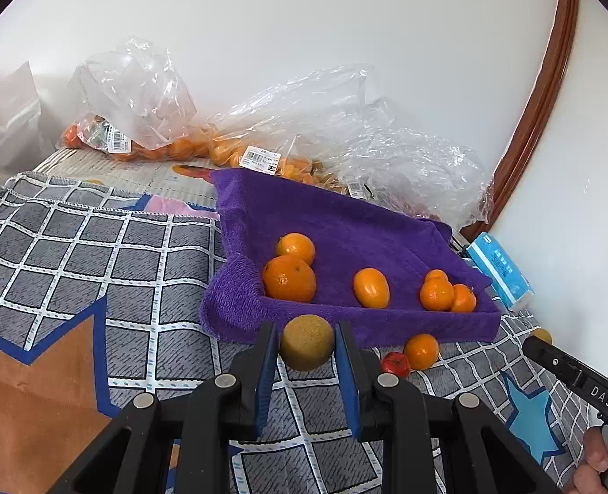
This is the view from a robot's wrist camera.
(1) Tell me how far into the scene the spot at 207,319 sits, measured from the camera. Measure in meters. A rough figure will do. Leave out the unit.
Solution: 0.16
(2) What's the camera-distance offset of the spot at 331,362 beyond the spot at 231,390 in meters? A rough figure will do. Leave out the unit.
Solution: 0.11
(3) What is the direct line distance between the spot at 207,319 and the spot at 231,390 in meters? A rough figure will do. Leave out the unit.
Solution: 0.09
